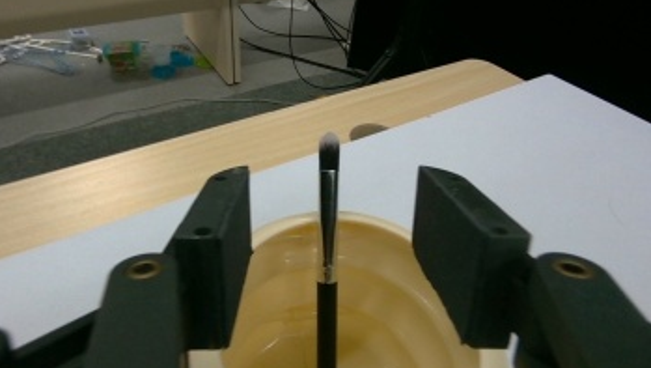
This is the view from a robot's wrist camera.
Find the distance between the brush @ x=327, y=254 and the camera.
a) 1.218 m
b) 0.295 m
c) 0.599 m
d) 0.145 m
d

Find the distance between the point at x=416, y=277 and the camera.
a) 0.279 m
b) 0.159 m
b

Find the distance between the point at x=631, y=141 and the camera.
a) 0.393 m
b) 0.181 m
a

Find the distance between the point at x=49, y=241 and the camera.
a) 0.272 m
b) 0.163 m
a

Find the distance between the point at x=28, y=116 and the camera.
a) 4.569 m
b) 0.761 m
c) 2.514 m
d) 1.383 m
d

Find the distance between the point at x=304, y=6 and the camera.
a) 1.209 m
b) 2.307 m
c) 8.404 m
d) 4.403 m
b

